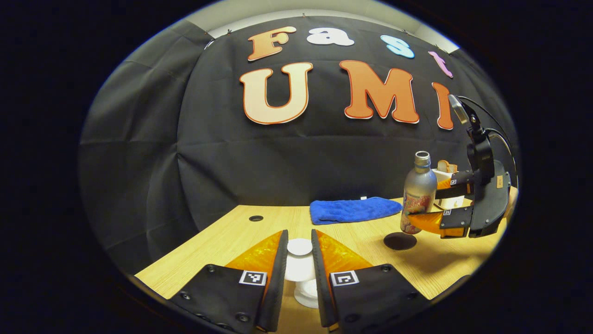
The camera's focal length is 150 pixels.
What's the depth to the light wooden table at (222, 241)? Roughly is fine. 34 cm.
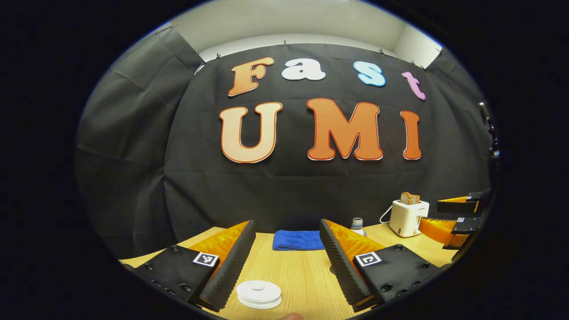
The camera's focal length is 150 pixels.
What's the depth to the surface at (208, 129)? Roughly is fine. 66 cm.
